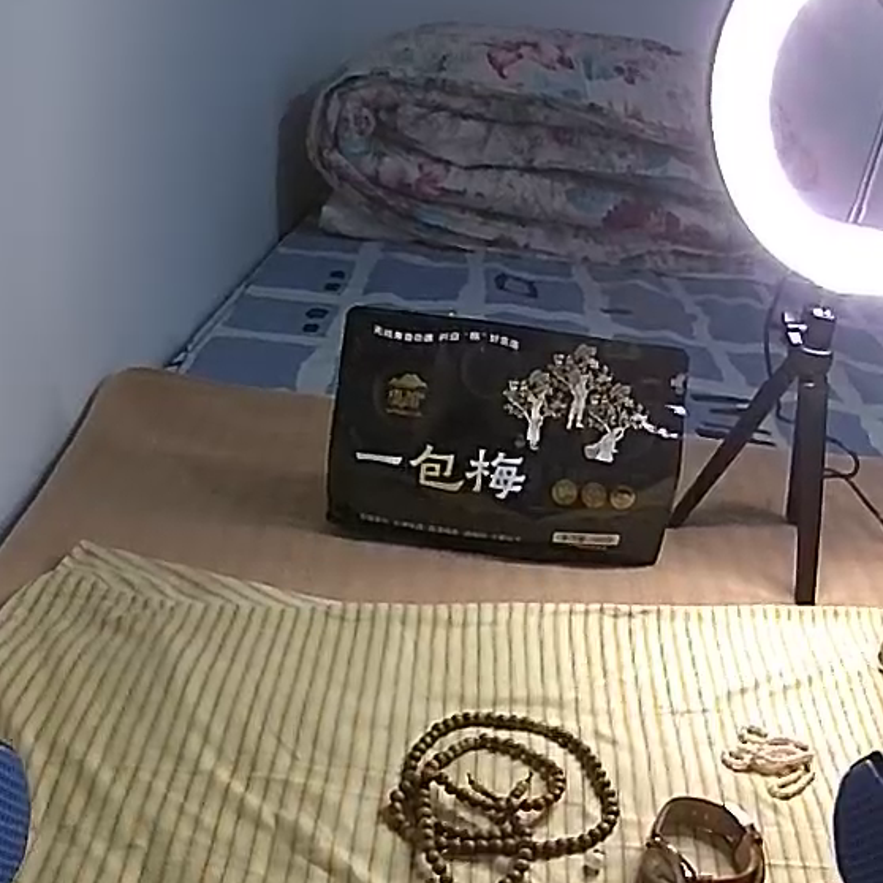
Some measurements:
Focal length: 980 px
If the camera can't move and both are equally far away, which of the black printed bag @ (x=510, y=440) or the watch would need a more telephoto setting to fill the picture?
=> the watch
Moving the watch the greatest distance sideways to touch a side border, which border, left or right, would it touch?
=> left
